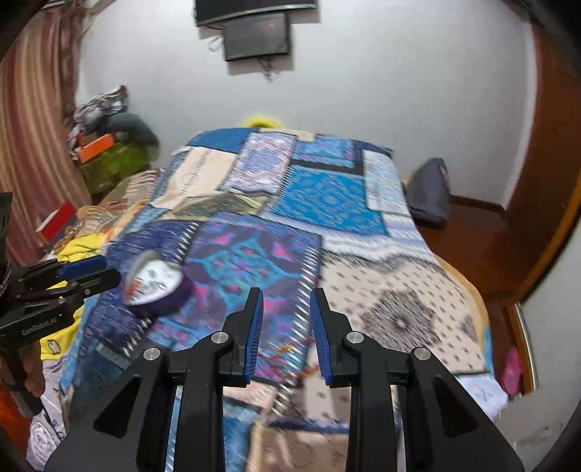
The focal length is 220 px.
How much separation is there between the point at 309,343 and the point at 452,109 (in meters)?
1.609

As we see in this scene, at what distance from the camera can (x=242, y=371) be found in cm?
6.3

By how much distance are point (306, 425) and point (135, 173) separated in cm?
188.0

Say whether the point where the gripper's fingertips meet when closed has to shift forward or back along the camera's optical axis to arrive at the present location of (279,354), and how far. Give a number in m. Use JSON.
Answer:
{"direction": "forward", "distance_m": 0.103}

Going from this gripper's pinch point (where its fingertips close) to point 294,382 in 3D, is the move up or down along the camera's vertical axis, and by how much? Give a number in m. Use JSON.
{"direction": "down", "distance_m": 0.113}

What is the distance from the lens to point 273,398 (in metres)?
0.192

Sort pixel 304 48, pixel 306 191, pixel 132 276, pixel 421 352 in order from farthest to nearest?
pixel 304 48, pixel 306 191, pixel 132 276, pixel 421 352

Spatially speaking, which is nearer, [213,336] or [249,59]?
[213,336]

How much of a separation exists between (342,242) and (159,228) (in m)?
0.330

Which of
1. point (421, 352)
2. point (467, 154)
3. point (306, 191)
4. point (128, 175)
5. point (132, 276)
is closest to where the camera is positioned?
point (421, 352)

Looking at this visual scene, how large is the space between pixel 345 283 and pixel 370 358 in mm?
217

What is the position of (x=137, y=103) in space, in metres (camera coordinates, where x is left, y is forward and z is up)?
(1.145, 1.239, 1.077)

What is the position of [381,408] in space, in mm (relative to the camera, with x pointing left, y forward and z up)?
(-27, 45, -46)

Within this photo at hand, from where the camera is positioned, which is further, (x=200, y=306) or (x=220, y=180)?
(x=220, y=180)

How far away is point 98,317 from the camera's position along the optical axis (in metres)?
0.238

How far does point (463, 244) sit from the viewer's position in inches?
42.93

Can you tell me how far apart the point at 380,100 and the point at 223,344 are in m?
1.469

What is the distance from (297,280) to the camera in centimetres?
28.2

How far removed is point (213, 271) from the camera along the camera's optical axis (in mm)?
295

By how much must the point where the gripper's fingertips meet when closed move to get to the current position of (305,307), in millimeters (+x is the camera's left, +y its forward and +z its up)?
(-26, 136, -45)

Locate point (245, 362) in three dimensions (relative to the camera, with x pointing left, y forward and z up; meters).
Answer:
(0.013, 0.067, -0.041)

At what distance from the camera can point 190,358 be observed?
6.4 centimetres

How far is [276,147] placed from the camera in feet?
2.249

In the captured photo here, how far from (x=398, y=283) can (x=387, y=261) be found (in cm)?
7.1

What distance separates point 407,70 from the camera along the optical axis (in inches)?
34.97

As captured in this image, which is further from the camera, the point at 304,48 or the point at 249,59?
the point at 249,59

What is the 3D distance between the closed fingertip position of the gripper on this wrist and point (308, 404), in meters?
0.125
